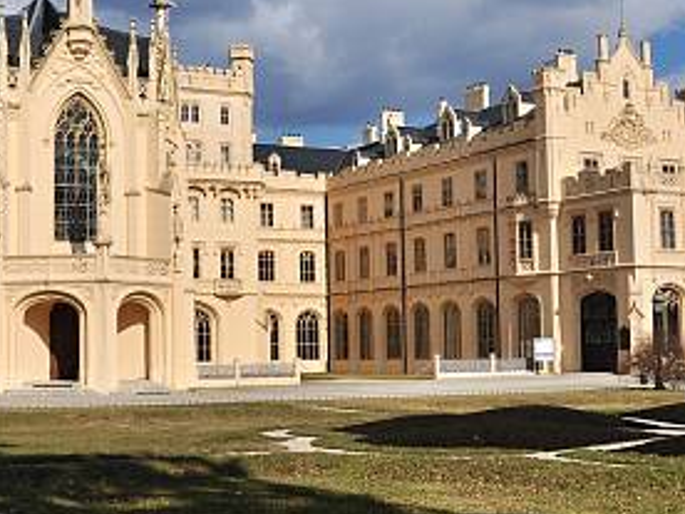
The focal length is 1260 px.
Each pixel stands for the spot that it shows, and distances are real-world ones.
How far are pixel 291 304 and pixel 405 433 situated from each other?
50.9m

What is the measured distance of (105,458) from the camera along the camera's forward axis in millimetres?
22033

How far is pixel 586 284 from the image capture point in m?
61.0

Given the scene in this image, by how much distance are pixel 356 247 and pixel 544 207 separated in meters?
16.8

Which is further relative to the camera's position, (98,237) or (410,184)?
(410,184)

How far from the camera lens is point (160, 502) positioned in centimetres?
1566

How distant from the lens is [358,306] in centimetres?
7635

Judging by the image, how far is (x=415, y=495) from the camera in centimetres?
1634

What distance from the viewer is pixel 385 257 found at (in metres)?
74.5

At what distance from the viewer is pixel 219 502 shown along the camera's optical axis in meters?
15.6

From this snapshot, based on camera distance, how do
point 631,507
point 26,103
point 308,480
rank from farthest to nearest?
point 26,103 → point 308,480 → point 631,507

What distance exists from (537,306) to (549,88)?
10754mm

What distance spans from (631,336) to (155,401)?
79.7 ft

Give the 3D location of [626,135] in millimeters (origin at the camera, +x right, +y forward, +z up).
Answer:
(14238, 64853, 6125)

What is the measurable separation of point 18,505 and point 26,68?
39.7 metres

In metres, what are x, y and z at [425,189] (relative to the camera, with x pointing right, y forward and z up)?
(4.64, 71.53, 3.77)

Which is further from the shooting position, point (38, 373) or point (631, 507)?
point (38, 373)

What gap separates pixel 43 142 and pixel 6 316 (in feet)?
25.8

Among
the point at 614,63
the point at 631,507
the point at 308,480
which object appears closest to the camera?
the point at 631,507

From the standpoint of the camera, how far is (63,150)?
53.7m

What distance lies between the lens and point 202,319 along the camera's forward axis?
238ft

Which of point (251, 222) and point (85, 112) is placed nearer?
point (85, 112)

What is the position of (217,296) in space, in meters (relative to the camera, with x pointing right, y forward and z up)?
(-7.18, 71.83, -2.27)
